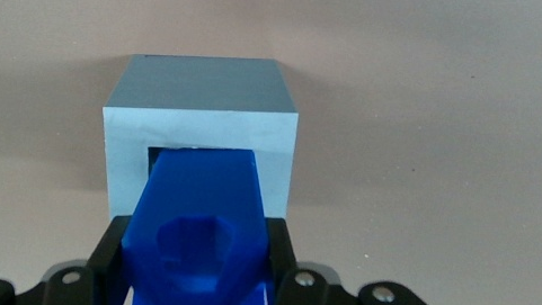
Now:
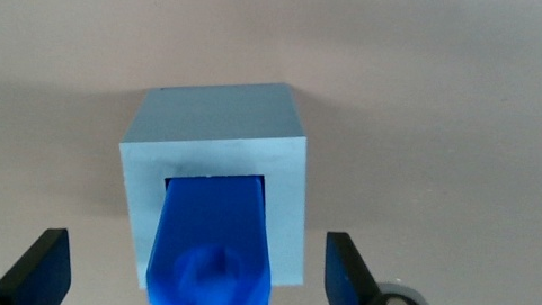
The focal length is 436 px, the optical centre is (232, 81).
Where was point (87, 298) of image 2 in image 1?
hidden
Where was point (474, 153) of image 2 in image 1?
[442, 131]
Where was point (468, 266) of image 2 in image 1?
[433, 241]
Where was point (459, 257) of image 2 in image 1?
[424, 233]
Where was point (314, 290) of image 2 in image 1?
hidden
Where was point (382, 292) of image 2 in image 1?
on the gripper
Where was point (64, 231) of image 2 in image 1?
on the gripper
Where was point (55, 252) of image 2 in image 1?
on the gripper
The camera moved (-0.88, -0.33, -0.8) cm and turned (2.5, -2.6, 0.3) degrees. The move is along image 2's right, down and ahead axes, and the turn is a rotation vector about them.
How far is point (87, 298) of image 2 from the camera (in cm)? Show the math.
Match in image 1: hidden, so can't triangulate
Depth by eye ~ 33.8 cm
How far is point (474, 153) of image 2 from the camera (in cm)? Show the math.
Match in image 1: (442, 131)
Lens distortion: small
Without the rotation = (442, 131) rotated by (-2.5, 2.6, -0.3) degrees = (469, 151)
Disparity in x = 469 - 474 = -5 px, too small to triangulate
Depth by eye ~ 29.9 cm
